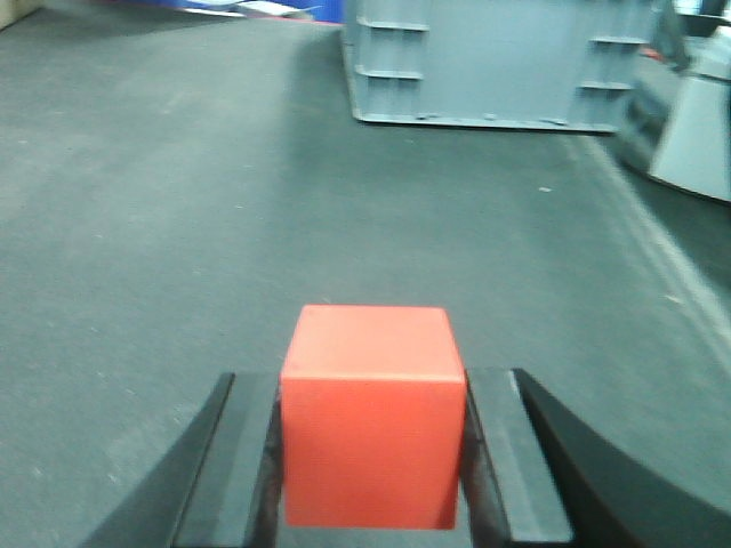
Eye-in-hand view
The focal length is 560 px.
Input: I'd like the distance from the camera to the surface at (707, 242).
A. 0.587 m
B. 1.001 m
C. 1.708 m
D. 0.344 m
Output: A
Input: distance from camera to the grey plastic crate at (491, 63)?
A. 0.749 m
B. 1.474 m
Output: A
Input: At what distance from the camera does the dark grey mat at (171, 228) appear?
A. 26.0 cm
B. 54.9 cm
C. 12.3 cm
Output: B
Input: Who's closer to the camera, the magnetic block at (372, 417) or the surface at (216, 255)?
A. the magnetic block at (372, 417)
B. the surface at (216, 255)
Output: A
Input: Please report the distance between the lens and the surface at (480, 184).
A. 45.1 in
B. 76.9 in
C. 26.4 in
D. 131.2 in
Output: C
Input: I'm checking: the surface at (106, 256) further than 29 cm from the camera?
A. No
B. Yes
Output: B
